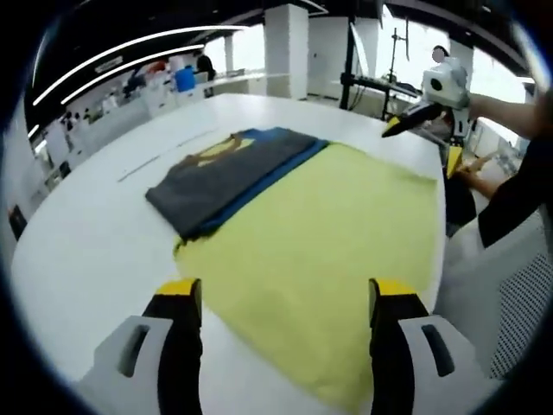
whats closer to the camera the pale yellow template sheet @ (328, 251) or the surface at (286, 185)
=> the pale yellow template sheet @ (328, 251)
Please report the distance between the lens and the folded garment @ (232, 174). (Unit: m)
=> approximately 0.276 m
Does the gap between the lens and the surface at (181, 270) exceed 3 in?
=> yep
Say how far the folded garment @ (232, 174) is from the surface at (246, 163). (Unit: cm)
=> approximately 3.4 cm
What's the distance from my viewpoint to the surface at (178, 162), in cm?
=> approximately 33.2 cm
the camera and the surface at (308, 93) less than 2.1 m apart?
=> nope
